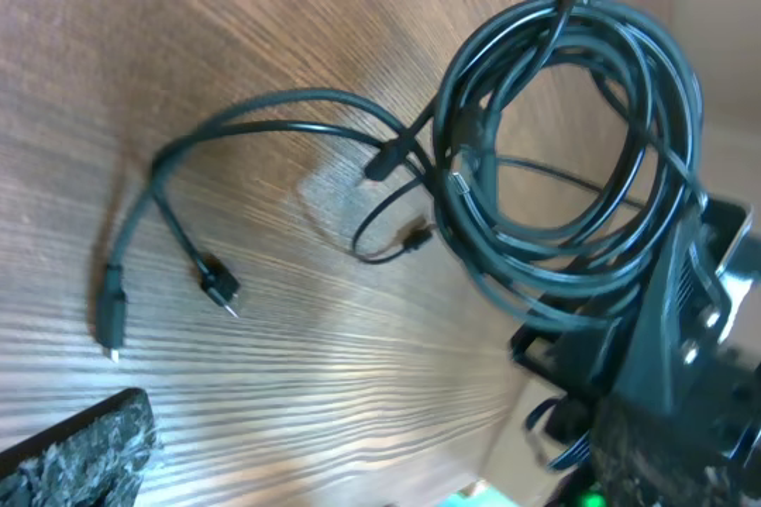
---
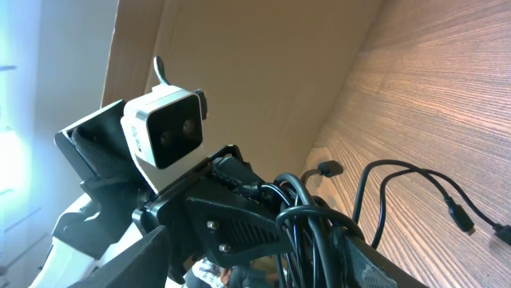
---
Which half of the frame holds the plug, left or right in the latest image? right
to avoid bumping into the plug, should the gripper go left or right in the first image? right
